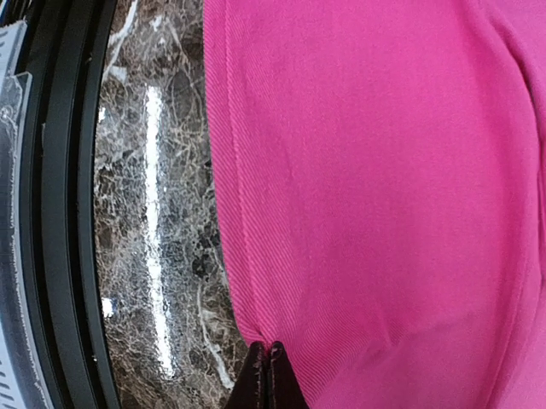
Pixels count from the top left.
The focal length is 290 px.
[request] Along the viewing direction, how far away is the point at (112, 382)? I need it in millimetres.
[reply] 141 mm from the camera.
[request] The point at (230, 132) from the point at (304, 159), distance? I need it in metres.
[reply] Roughly 0.038 m.
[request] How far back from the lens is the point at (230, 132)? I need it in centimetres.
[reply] It's 13.3 cm away.
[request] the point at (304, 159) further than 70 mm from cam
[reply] yes
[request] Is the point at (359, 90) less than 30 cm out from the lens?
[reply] yes
